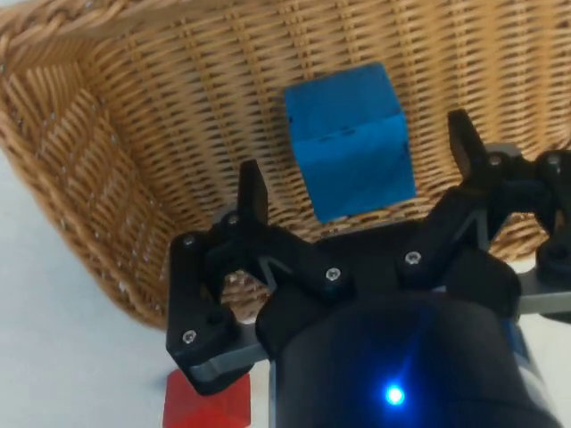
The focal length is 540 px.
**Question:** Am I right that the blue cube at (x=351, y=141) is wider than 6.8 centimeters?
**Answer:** No.

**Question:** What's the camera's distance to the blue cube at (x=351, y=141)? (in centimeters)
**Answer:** Approx. 24.2 centimeters.

